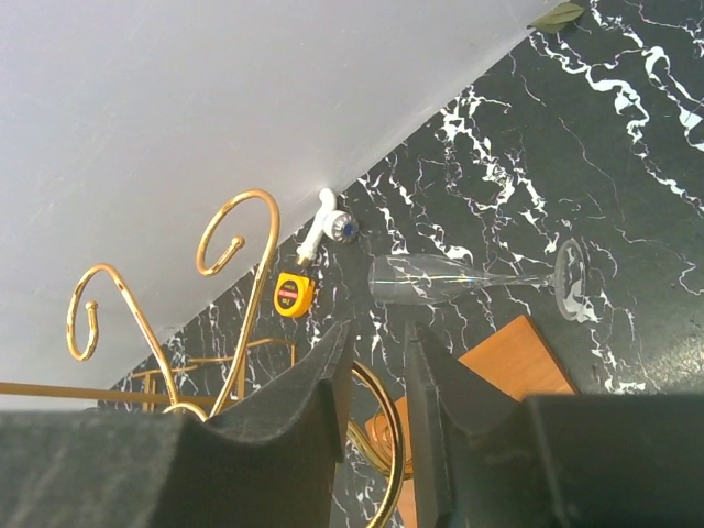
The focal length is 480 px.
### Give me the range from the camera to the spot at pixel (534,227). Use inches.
Somewhere near 18.3 in.

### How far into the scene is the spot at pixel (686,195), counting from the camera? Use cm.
About 38.4 cm from the camera.

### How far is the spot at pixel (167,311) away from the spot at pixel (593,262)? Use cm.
Roughly 63.0 cm in a straight line.

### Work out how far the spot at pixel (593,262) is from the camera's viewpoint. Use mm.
Around 421 mm.

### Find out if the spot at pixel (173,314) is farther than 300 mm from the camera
yes

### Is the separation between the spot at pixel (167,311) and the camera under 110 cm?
yes

